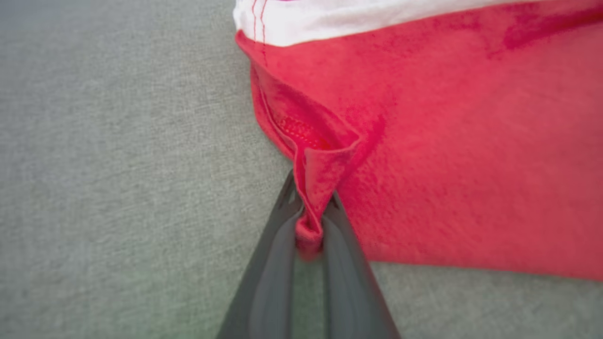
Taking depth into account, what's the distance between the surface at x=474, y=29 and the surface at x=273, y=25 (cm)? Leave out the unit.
11.4
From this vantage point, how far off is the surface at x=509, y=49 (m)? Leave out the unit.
0.126
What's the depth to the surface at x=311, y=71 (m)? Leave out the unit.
0.117
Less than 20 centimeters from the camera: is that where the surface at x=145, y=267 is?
yep
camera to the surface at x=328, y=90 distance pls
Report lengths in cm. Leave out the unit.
11.2
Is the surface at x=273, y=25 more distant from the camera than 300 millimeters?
nope
